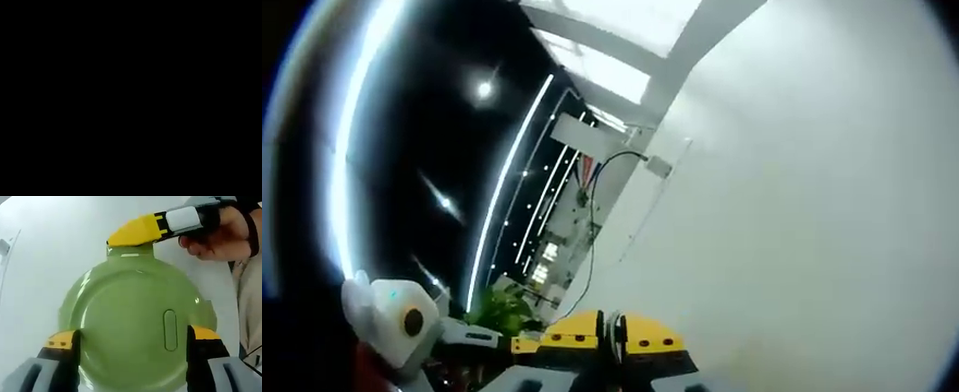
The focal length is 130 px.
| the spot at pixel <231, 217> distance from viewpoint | 0.094 metres |
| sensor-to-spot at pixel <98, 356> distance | 0.112 metres |
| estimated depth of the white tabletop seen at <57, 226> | 0.240 metres |
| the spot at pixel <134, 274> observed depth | 0.129 metres |
